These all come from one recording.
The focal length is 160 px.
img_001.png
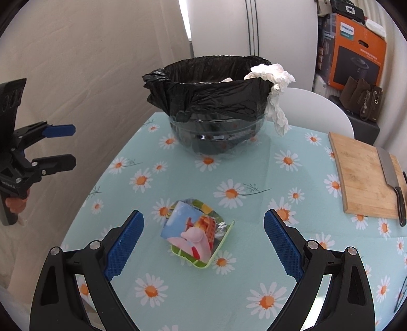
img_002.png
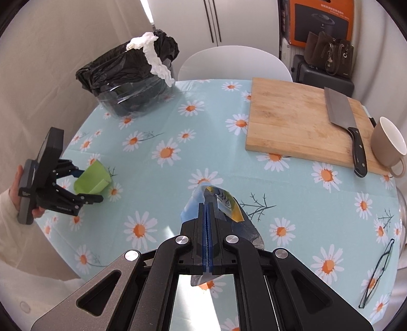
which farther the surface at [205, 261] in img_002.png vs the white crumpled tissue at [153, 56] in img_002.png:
The white crumpled tissue at [153, 56] in img_002.png
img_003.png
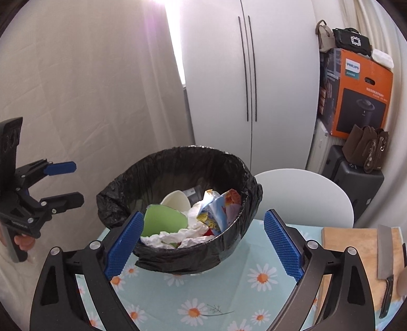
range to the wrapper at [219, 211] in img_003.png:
0.221 m
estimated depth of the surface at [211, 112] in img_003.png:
1.214 m
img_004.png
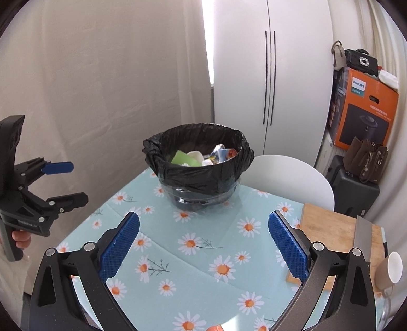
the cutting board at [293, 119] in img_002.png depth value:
0.277 m
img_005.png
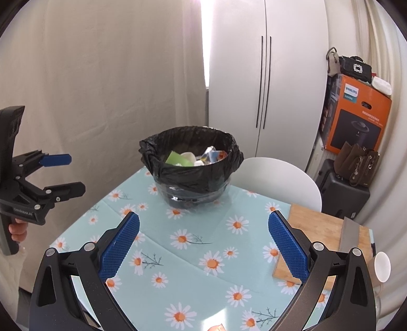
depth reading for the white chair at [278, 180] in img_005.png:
0.555 m
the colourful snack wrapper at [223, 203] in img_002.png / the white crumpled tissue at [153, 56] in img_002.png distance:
0.311 m
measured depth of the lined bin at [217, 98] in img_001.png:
0.220 m
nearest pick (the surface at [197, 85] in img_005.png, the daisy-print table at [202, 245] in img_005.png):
The daisy-print table at [202, 245] in img_005.png
